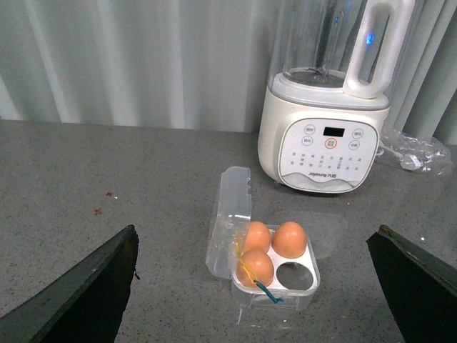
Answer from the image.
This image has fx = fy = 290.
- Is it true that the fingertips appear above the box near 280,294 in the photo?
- yes
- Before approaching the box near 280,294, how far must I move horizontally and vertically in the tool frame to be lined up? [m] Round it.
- right 0.05 m; down 0.18 m
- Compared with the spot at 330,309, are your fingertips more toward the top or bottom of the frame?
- top
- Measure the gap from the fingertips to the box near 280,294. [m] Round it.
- 0.22 m
